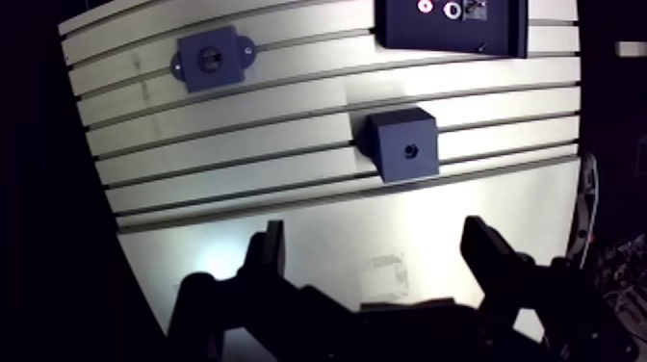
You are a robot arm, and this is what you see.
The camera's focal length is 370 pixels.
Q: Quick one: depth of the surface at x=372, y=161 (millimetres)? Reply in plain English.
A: Depth: 508 mm.
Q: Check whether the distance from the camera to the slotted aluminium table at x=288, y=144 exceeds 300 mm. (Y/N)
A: Y
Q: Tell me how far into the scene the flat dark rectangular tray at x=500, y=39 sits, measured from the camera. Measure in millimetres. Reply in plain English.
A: That's 444 mm.
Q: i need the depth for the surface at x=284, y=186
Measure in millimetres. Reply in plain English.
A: I'd say 538 mm.
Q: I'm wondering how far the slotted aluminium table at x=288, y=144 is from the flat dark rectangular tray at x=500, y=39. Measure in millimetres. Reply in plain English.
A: approx 341 mm
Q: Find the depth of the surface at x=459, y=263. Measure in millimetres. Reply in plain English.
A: Estimated at 581 mm.
